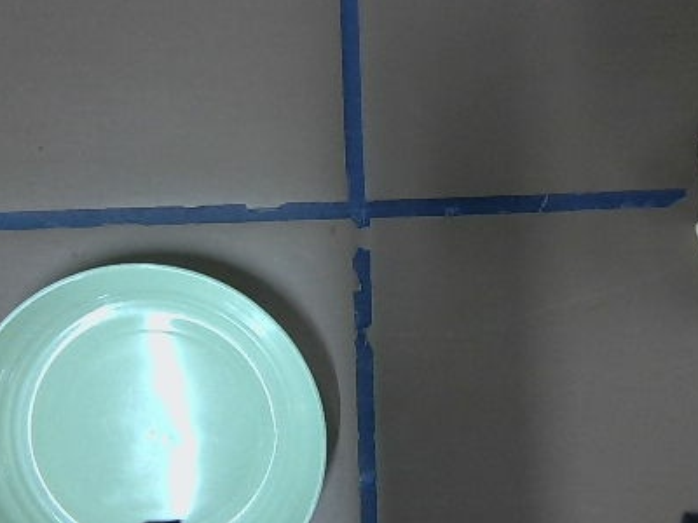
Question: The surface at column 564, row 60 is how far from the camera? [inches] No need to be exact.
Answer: about 18 inches

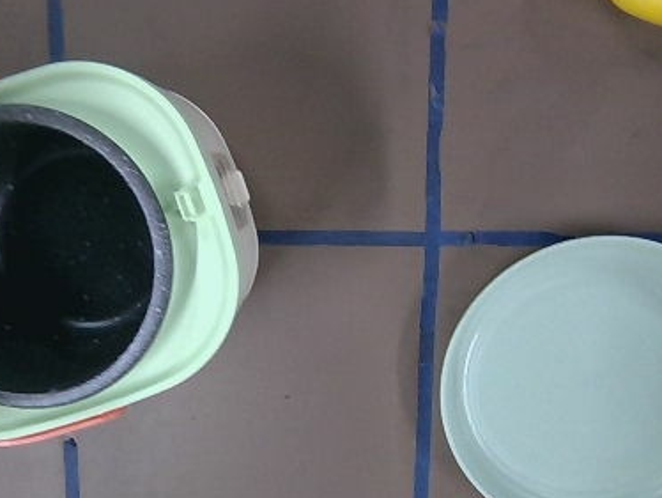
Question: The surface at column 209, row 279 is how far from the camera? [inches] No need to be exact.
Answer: about 15 inches

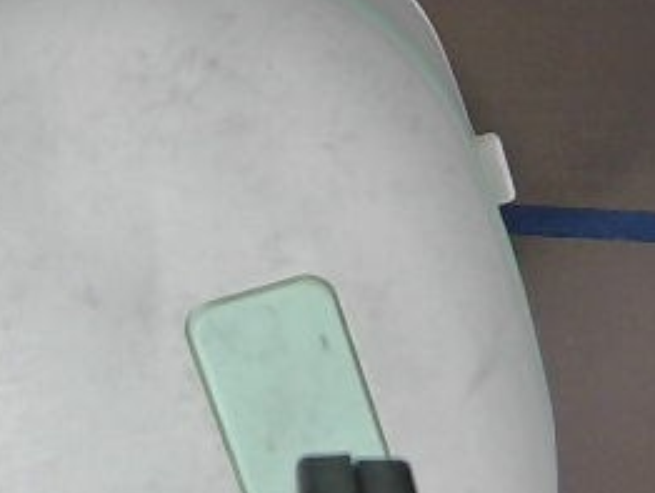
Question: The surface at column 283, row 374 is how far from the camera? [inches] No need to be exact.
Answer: about 7 inches

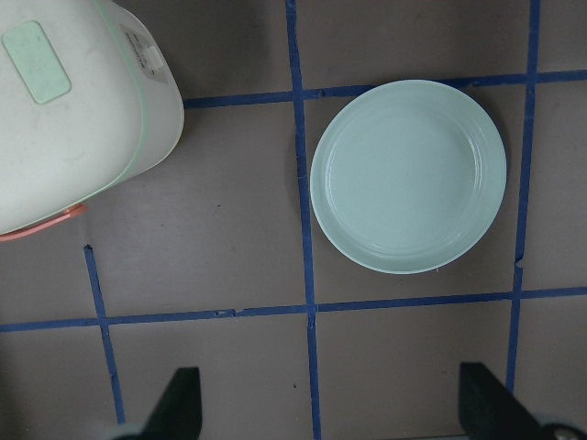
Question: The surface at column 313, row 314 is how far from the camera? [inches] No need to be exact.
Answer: about 19 inches

